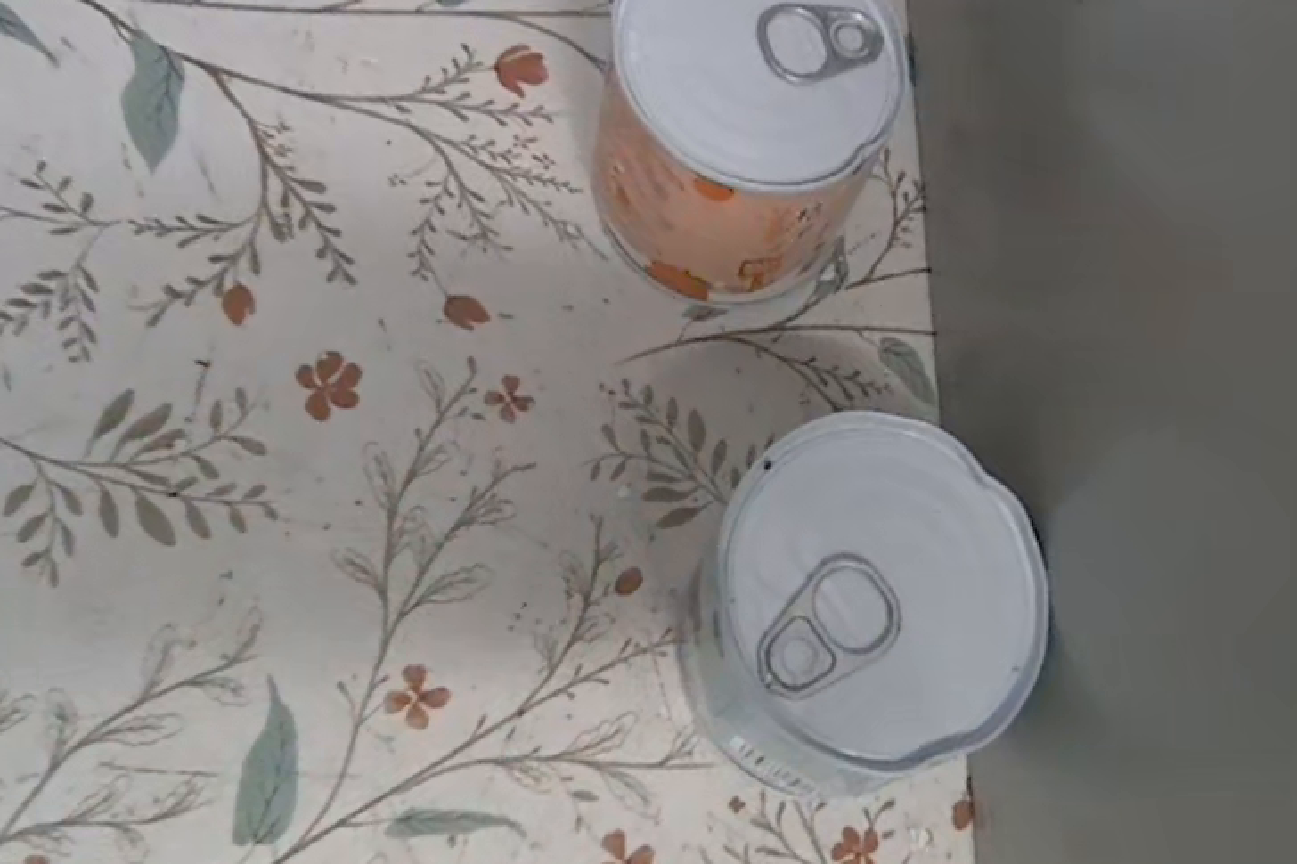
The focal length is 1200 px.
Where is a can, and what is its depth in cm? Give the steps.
Position in the image: (864, 608)
Edge pixels: (790, 434), (922, 767)
Apparent size = sqrt((922 - 790)^2 + (767 - 434)^2) = 358 px
True size: about 7.2 cm
Distance = focal length * true size / apparent size = 1200 * 7.2 / 358 = 24.1 cm
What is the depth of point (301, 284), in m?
0.32
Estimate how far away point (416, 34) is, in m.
0.35
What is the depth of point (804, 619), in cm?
25.5
